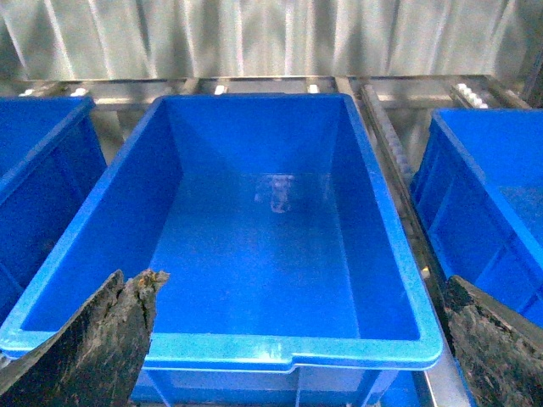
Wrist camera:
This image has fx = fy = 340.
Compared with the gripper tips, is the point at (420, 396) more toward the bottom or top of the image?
Bottom.
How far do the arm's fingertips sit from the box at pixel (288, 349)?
Approximately 164 mm.
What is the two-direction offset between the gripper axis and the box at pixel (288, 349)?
Right by 4 mm / down by 141 mm.
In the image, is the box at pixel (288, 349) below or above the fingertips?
Below.
